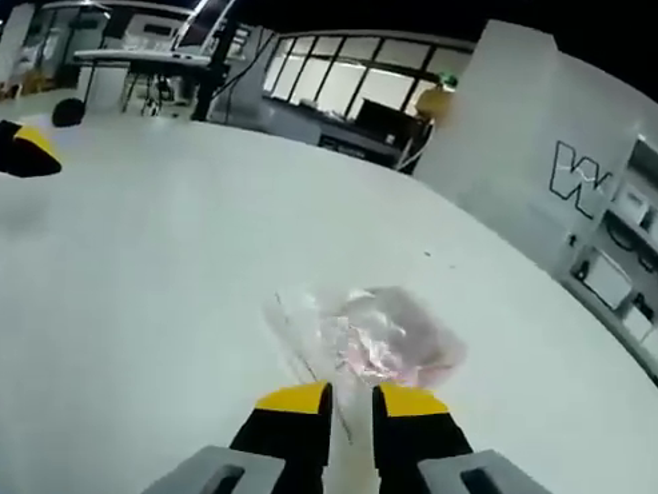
1. Is the spot at (450,289) in excess of 0.1 metres from the lens?
Yes.
2. Tell me the distance from the viewpoint to the white table at (127,283). (Unit: metres) Just the number.
0.13
3. Distance of the spot at (435,64) from the lens, in metres? Just the number.
3.02
4. Of the spot at (314,95) and the spot at (315,366), which is a longer way from the camera?
spot at (314,95)
